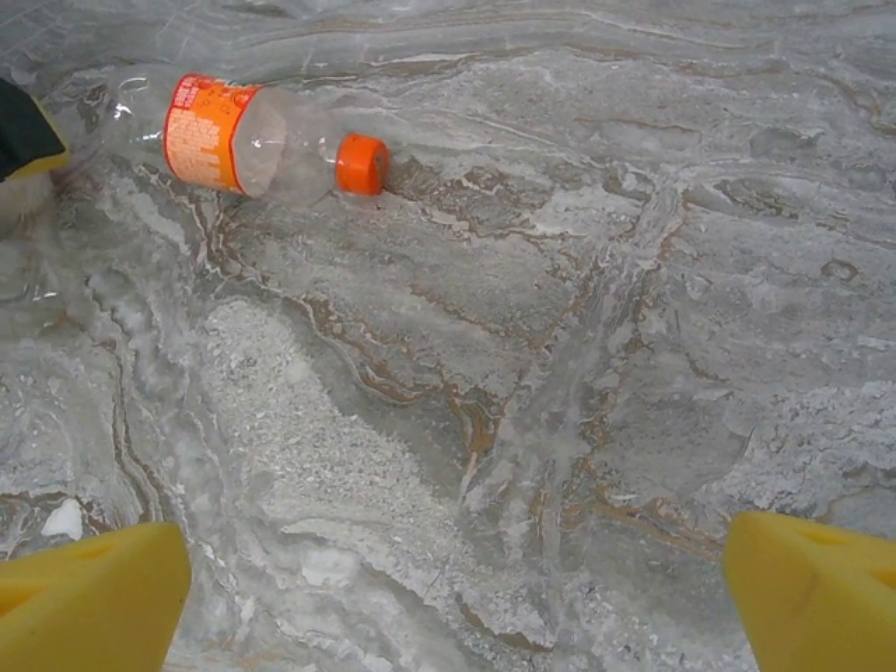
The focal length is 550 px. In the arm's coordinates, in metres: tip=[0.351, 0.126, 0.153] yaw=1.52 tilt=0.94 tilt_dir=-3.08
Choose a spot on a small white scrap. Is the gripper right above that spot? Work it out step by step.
Small white scrap: at (63, 520)
Spot straight below the gripper: (513, 590)
Offset right in the picture ≈ -0.208 m
Offset up in the picture ≈ 0.035 m
Picture right, in the arm's axes = (cos(yaw), sin(yaw)) = (cos(1.52), sin(1.52)) = (0.051, 0.999)
Picture up, in the arm's axes = (-sin(yaw), cos(yaw)) = (-0.999, 0.051)
Move = offset right × picture right + offset up × picture up = -0.208 × (0.051, 0.999) + 0.035 × (-0.999, 0.051) = (-0.046, -0.206) m
Target = tip + move = (0.351, 0.126) + (-0.046, -0.206) = (0.305, -0.080) m
Length of the move = √((-0.046)² + (-0.206)²) = 0.211 m
Lined up (within 0.02 m)? 0.211 ≥ 0.02, so no
